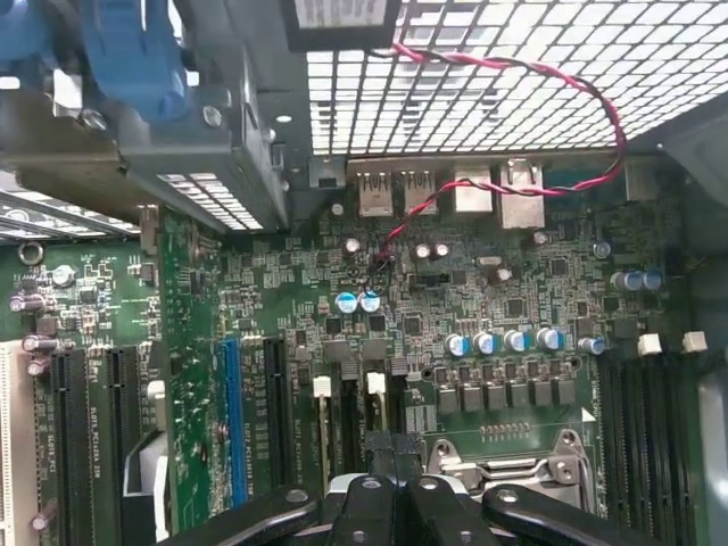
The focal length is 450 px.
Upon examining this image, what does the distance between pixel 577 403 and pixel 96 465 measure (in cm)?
20.4

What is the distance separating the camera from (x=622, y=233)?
0.664 feet

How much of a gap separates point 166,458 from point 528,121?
0.140 m

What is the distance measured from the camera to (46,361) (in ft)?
0.567

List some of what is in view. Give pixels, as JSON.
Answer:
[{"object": "twisted red-black wire", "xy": [546, 69]}]

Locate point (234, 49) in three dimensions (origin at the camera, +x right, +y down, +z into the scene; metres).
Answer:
(-0.024, -0.043, 0.083)

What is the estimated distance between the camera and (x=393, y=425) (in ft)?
0.610

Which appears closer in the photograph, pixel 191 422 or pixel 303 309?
pixel 191 422

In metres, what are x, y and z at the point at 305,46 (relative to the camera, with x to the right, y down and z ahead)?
(-0.008, -0.033, 0.063)

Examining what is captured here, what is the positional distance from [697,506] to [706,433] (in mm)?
32

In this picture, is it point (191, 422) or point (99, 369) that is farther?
point (99, 369)

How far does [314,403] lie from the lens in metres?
0.188

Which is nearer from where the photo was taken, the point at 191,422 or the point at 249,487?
the point at 191,422

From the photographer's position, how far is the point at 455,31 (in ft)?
0.269

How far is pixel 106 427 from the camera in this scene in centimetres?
18.1

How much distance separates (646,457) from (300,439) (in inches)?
6.04

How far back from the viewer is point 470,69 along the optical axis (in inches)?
3.88

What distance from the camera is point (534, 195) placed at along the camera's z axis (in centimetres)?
16.6
